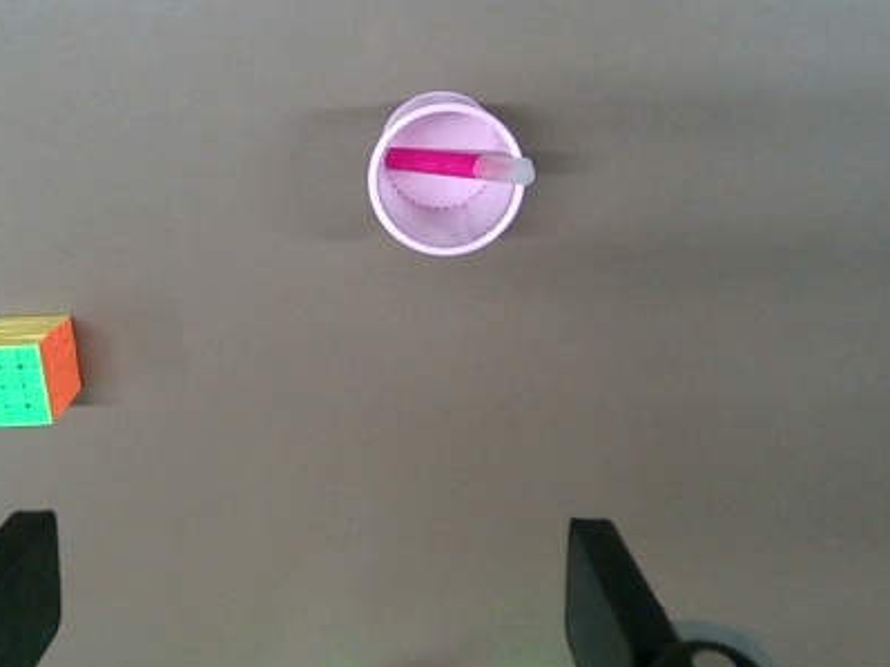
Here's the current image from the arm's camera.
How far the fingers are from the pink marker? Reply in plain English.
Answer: The distance separating the pink marker from the fingertips is 14.1 inches.
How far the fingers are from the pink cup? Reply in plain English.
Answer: The distance separating the pink cup from the fingertips is 17.1 inches.
